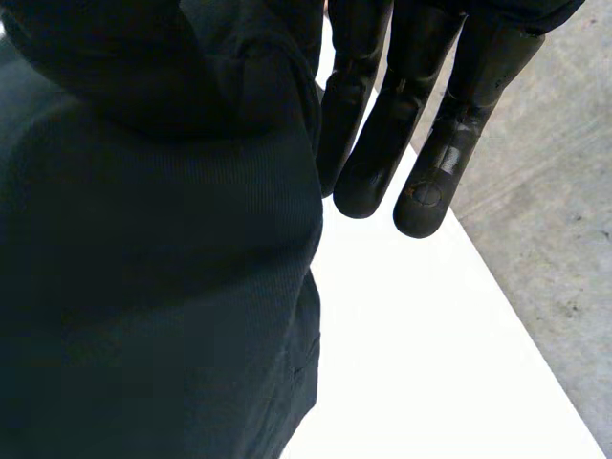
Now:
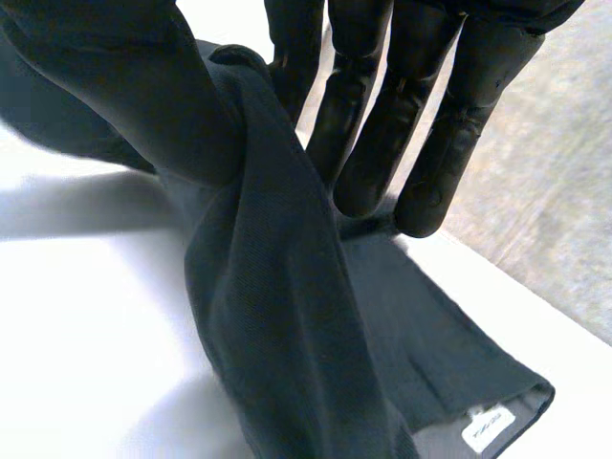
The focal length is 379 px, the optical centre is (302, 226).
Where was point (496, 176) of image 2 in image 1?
[497, 135]
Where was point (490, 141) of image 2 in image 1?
[508, 97]
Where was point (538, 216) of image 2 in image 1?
[517, 186]
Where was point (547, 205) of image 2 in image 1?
[530, 178]
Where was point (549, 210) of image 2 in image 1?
[529, 184]
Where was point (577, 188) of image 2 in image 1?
[563, 172]
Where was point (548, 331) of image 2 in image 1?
[474, 286]
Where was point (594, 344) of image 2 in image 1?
[507, 311]
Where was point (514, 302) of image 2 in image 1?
[458, 253]
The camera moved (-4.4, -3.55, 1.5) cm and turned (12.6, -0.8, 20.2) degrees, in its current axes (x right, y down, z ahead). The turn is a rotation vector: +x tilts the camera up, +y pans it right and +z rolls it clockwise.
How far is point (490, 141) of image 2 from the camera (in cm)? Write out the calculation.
Match in image 1: (508, 97)
Lens distortion: small
Without the rotation = (508, 97) rotated by (-12.6, 0.8, -20.2) degrees = (461, 124)
Parallax in x = 461 - 490 = -29 px
Pixels from centre = 461 - 302 = 159 px
Depth = (focal length * move right - pixels from centre * move ahead) / parallax = (379 * (-4.4) - 159 * 1.5) / (-29) = (-1667.6 - 238.5) / (-29) = -1906.1 / (-29) = 65.7 cm
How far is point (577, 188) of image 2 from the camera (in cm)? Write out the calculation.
Match in image 1: (563, 172)
Lens distortion: small
Without the rotation = (563, 172) rotated by (-12.6, 0.8, -20.2) degrees = (542, 168)
Parallax in x = 542 - 577 = -35 px
Pixels from centre = 542 - 302 = 240 px
Depth = (focal length * move right - pixels from centre * move ahead) / parallax = (379 * (-4.4) - 240 * 1.5) / (-35) = (-1667.6 - 360) / (-35) = -2027.6 / (-35) = 57.9 cm
